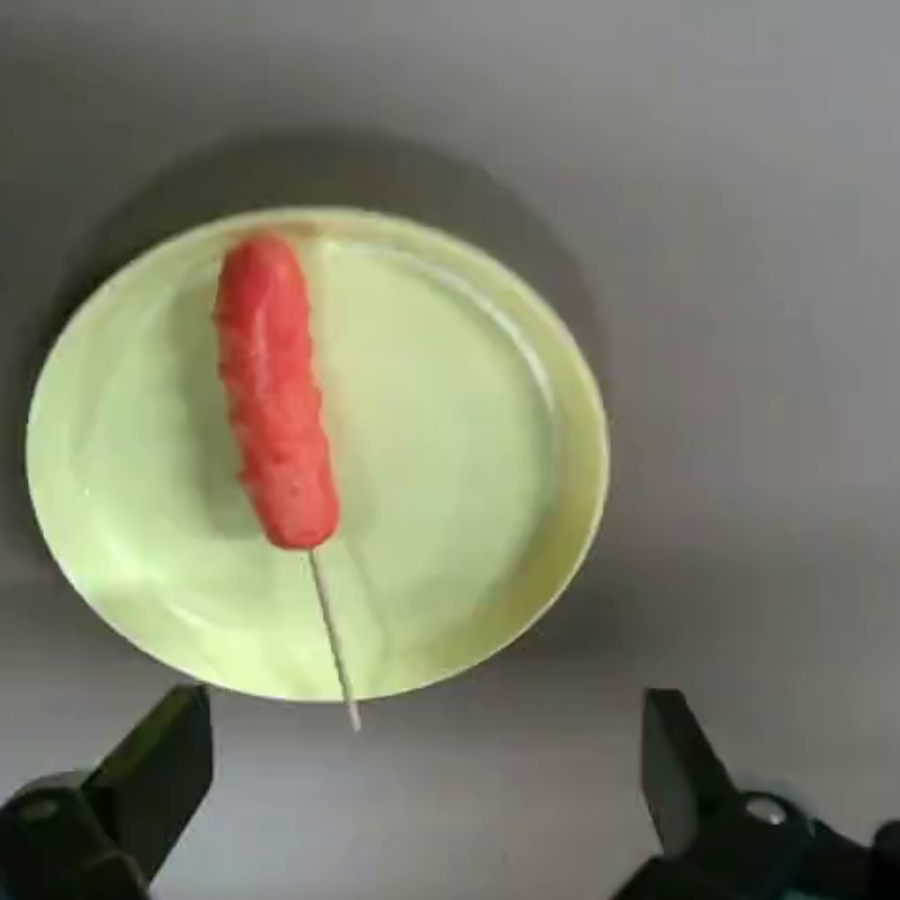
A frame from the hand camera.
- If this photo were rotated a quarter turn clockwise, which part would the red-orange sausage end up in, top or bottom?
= top
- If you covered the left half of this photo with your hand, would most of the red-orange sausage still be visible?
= no
